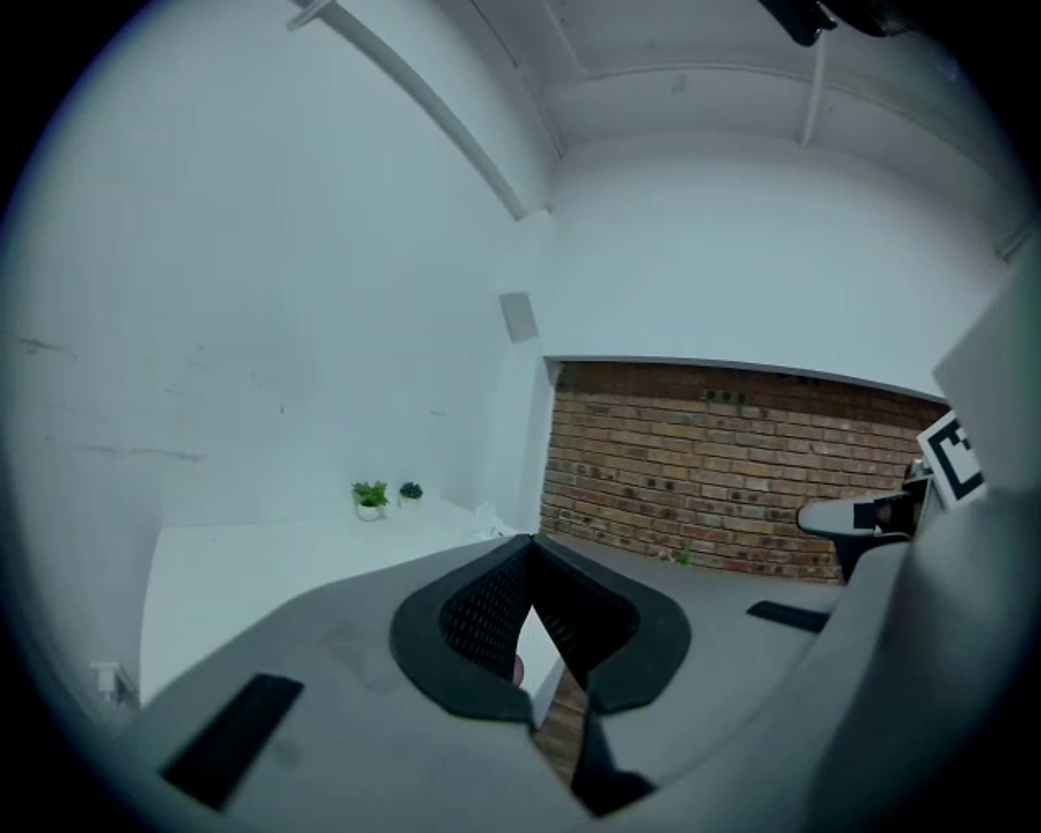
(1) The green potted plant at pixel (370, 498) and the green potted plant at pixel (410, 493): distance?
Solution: Roughly 12.7 cm
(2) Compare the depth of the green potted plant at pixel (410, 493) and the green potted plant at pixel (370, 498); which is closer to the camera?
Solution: The green potted plant at pixel (370, 498)
